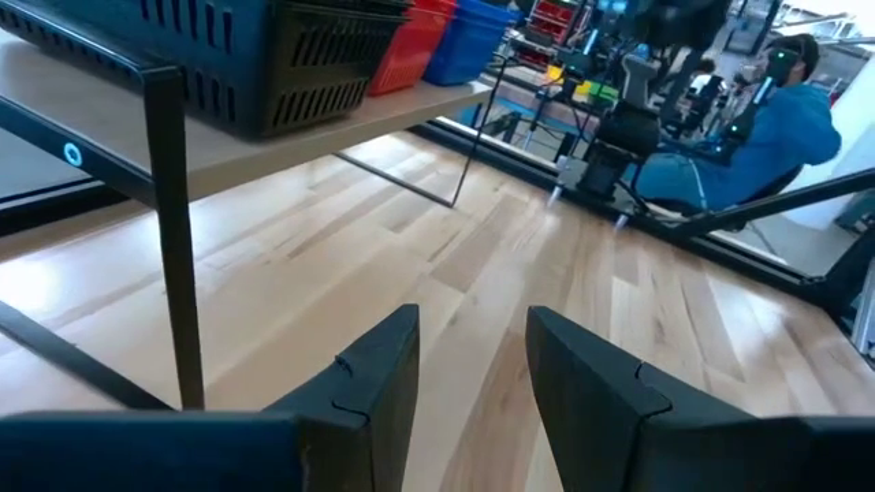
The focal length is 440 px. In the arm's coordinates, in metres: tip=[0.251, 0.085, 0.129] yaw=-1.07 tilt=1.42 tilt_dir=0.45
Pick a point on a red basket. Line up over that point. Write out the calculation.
Red basket: pixel (390, 79)
Spot straight below the gripper: below the image
Gap right in the image ~ -0.049 m
Gap up in the image ~ 0.224 m
Image right, in the arm's axes = (cos(yaw), sin(yaw)) = (cos(-1.07), sin(-1.07)) = (0.480, -0.877)
Image up, in the arm's axes = (-sin(yaw), cos(yaw)) = (0.877, 0.480)
Move = gap right * image right + gap up * image up = -0.049 * (0.480, -0.877) + 0.224 * (0.877, 0.480) = (0.173, 0.150) m
Target = tip + move = (0.251, 0.085) + (0.173, 0.150) = (0.424, 0.235) m
Distance to move = sqrt(0.173**2 + 0.150**2) = 0.229 m
Already lined up (within 0.02 m)? 0.229 >= 0.02, so no
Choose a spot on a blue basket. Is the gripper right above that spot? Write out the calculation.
Blue basket: pixel (475, 29)
Spot straight below the gripper: below the image
Gap right in the image ~ 0.002 m
Gap up in the image ~ 0.329 m
Image right, in the arm's axes = (cos(yaw), sin(yaw)) = (cos(-1.07), sin(-1.07)) = (0.480, -0.877)
Image up, in the arm's axes = (-sin(yaw), cos(yaw)) = (0.877, 0.480)
Move = gap right * image right + gap up * image up = 0.002 * (0.480, -0.877) + 0.329 * (0.877, 0.480) = (0.289, 0.156) m
Target = tip + move = (0.251, 0.085) + (0.289, 0.156) = (0.540, 0.241) m
Distance to move = sqrt(0.289**2 + 0.156**2) = 0.328 m
Lined up (within 0.02 m)? 0.328 >= 0.02, so no
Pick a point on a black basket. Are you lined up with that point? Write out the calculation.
Black basket: pixel (278, 59)
Spot straight below the gripper: below the image
Gap right in the image ~ -0.079 m
Gap up in the image ~ 0.076 m
Image right, in the arm's axes = (cos(yaw), sin(yaw)) = (cos(-1.07), sin(-1.07)) = (0.480, -0.877)
Image up, in the arm's axes = (-sin(yaw), cos(yaw)) = (0.877, 0.480)
Move = gap right * image right + gap up * image up = -0.079 * (0.480, -0.877) + 0.076 * (0.877, 0.480) = (0.029, 0.106) m
Target = tip + move = (0.251, 0.085) + (0.029, 0.106) = (0.280, 0.191) m
Distance to move = sqrt(0.029**2 + 0.106**2) = 0.110 m
Lined up (within 0.02 m)? 0.110 >= 0.02, so no
